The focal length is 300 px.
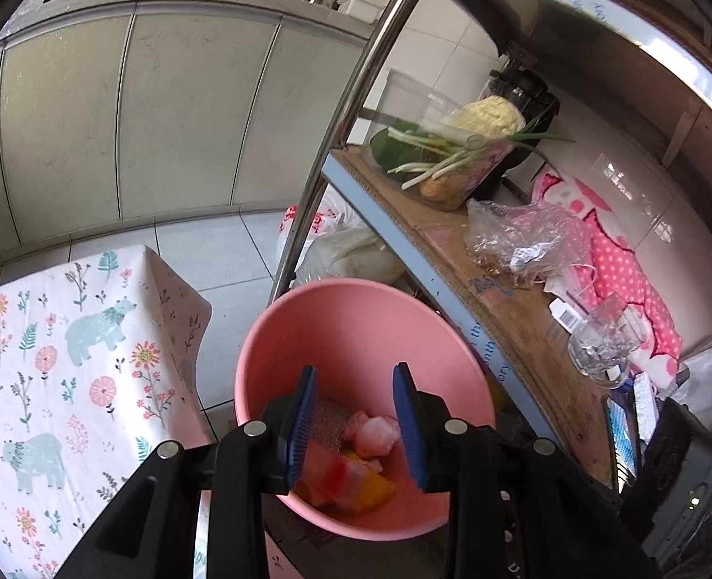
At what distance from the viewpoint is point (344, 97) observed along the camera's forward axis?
38.7 cm

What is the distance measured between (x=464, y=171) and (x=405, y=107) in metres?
0.120

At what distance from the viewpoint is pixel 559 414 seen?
0.233 metres

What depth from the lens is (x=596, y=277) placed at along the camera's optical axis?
38.4 centimetres

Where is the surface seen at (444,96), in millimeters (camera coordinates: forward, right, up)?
(308, 112, 247)

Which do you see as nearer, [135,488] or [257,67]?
[135,488]

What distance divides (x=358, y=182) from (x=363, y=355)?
0.768ft

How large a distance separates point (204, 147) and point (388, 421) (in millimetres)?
843

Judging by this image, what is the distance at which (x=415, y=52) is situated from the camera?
67.2cm

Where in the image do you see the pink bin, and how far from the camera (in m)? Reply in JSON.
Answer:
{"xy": [360, 318], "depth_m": 0.300}

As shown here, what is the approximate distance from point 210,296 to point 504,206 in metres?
0.744

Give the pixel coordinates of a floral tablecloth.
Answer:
(71, 357)

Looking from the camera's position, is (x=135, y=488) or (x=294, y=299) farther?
(x=294, y=299)

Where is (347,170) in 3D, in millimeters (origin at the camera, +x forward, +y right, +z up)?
(410, -12, 174)

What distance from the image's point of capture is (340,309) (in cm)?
28.5

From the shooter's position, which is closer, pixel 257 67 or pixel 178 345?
pixel 178 345

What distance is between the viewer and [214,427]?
54.9cm

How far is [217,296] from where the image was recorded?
77.5cm

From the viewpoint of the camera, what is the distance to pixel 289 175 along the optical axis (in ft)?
3.225
